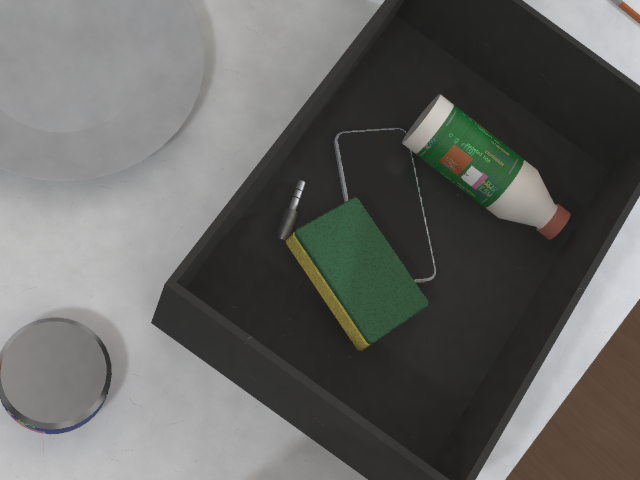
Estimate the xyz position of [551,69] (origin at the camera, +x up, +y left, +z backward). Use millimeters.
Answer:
(150, -203, -928)

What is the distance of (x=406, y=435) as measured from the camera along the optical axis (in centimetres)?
87.2

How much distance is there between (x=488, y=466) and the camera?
88.3cm

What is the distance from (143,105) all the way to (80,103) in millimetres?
52

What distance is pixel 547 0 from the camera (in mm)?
1042

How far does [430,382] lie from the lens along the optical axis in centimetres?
89.1

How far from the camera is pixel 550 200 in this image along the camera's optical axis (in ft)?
3.036

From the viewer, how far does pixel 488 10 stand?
91.3 cm

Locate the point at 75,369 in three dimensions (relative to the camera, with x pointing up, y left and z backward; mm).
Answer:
(-97, 184, -795)

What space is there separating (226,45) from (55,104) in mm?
162

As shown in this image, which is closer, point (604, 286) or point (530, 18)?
point (530, 18)

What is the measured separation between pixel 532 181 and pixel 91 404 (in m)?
0.412

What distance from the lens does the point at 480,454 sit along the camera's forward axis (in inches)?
29.89

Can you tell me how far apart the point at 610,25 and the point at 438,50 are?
0.624ft

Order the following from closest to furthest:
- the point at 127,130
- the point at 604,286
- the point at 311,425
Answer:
the point at 311,425 → the point at 127,130 → the point at 604,286

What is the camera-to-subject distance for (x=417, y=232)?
92.1 cm

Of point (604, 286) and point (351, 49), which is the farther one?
point (604, 286)
